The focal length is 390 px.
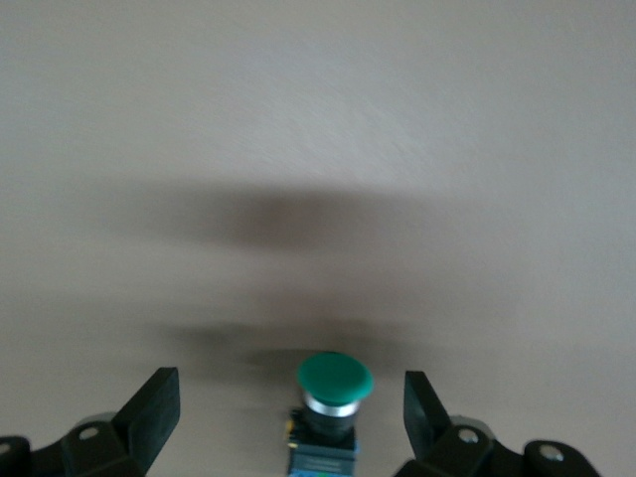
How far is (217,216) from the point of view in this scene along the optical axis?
0.204 meters

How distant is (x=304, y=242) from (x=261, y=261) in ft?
0.083

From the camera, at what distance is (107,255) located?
20.7cm

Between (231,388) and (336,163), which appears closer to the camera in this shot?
(336,163)

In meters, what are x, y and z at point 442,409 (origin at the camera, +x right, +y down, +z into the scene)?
(0.038, 0.053, 0.118)

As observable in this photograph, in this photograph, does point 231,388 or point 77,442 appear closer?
point 77,442

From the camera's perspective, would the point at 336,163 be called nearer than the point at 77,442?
No

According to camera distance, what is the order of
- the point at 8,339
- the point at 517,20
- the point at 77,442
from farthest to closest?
1. the point at 8,339
2. the point at 517,20
3. the point at 77,442

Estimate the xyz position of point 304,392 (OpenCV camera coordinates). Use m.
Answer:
(-0.008, 0.081, 0.204)

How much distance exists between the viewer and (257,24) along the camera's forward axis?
0.188 m

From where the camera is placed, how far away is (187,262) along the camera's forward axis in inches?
8.20

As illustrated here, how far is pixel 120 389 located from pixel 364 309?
148mm

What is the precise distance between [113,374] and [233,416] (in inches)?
2.86

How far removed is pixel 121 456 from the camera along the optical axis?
0.097 meters

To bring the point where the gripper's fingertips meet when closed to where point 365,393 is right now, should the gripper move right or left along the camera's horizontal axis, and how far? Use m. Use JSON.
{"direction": "right", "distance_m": 0.033}

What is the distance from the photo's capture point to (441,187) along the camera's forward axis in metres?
0.202

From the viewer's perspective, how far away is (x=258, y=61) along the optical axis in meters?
0.191

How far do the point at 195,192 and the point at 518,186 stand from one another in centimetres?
17.0

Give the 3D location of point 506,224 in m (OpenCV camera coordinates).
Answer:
(0.099, -0.009, 0.205)

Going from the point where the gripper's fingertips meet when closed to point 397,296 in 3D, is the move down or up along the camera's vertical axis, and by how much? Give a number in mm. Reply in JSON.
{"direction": "up", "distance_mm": 29}

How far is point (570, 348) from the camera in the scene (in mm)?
217

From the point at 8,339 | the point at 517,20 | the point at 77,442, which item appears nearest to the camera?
the point at 77,442

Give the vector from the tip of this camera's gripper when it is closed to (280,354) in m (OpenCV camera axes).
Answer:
(-0.012, 0.005, 0.054)

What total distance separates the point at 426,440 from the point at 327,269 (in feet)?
0.349

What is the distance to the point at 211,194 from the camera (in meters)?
0.202

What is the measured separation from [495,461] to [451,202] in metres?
0.131

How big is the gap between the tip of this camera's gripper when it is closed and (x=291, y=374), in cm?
5.9
